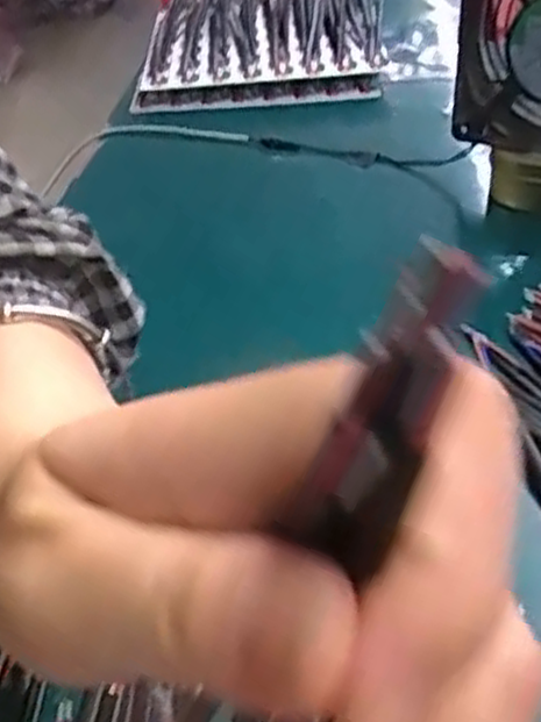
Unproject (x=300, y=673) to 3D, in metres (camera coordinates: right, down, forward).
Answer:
(0.003, 0.036, 0.101)

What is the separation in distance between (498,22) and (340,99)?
0.192m

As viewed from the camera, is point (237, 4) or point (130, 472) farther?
point (237, 4)

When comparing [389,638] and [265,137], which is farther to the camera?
[265,137]

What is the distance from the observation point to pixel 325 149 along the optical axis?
64.7 cm

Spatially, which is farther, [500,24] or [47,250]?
[500,24]

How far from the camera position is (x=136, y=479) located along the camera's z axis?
0.135 m

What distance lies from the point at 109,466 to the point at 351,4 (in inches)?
30.88

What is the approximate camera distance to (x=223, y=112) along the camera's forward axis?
72.1 cm

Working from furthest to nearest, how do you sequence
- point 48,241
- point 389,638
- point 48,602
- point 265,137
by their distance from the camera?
1. point 265,137
2. point 48,241
3. point 48,602
4. point 389,638

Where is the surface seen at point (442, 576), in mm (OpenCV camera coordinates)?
(19, 24, 100)

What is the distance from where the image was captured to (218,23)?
82.3 centimetres

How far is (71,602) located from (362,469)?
56 mm

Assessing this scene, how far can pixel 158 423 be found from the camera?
0.446ft

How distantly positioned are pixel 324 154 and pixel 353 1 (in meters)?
0.269

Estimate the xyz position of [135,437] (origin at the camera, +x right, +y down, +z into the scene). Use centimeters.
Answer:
(-2.1, 1.2, 13.8)

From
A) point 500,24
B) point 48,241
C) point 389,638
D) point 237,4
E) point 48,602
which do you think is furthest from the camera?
point 237,4

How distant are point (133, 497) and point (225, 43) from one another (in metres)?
0.722

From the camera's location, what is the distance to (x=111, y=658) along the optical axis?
0.417ft

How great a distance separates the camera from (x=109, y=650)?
126mm

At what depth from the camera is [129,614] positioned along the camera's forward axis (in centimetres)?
12.2

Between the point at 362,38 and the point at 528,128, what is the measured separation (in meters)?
0.313

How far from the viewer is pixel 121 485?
5.38 inches
